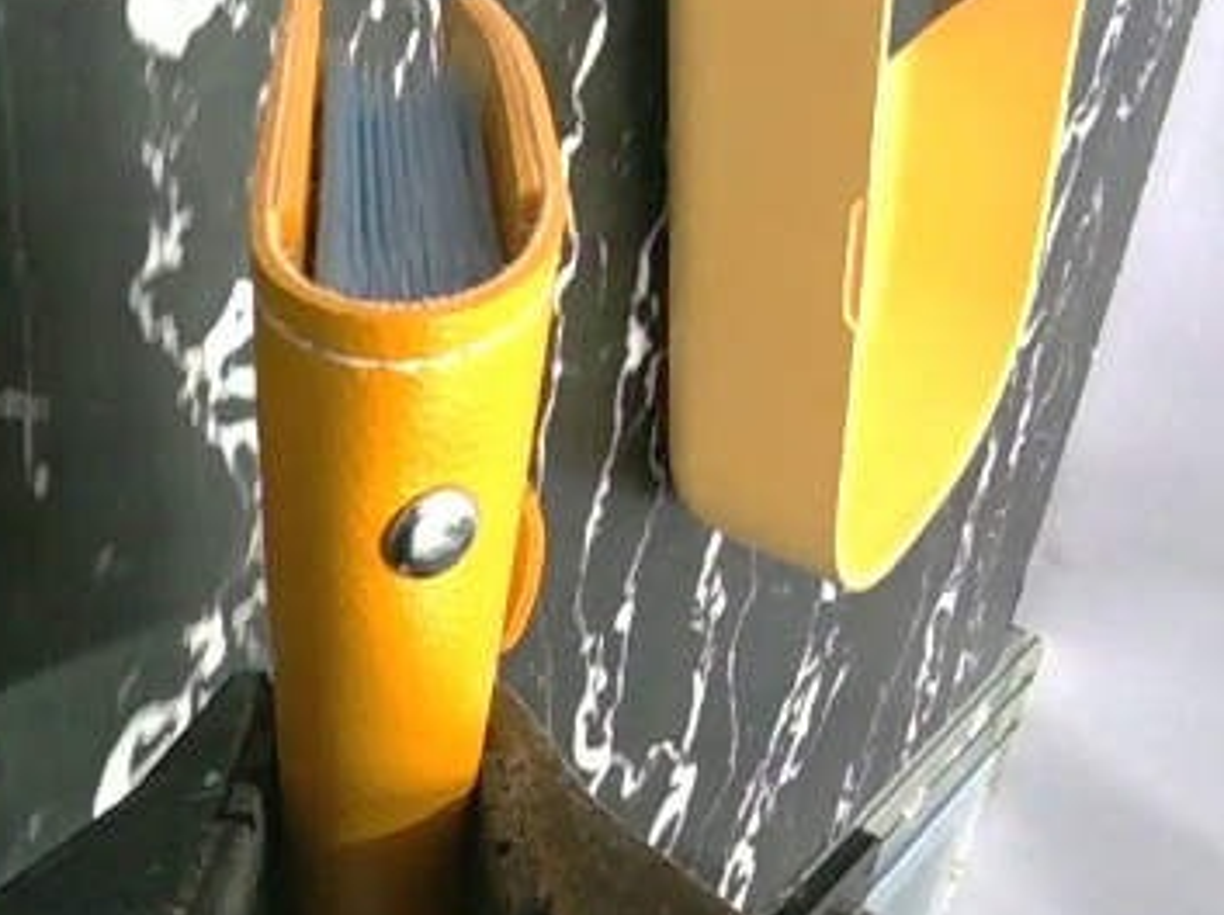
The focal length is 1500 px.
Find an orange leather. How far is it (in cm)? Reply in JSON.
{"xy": [397, 379], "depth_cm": 8.6}
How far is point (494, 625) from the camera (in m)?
0.104
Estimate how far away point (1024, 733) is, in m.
0.743
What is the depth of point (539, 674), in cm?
31.4
